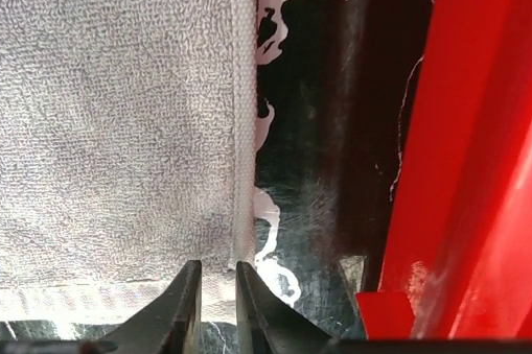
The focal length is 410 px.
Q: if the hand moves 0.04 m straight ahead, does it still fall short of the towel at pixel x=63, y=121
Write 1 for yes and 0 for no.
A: 0
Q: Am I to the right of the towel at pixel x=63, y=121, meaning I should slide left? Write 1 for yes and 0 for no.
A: 1
